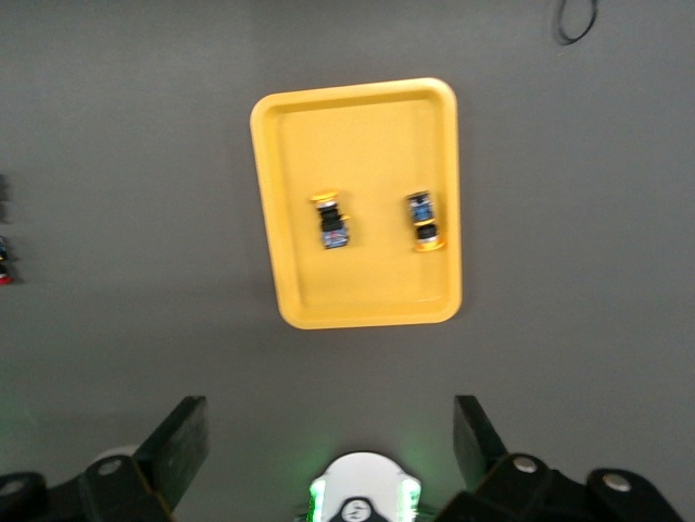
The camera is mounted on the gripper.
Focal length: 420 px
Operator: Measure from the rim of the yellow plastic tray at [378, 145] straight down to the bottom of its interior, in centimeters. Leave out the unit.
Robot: 2.7
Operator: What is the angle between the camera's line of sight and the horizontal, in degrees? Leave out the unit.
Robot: 72
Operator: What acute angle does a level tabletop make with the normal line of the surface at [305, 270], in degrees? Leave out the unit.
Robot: 89
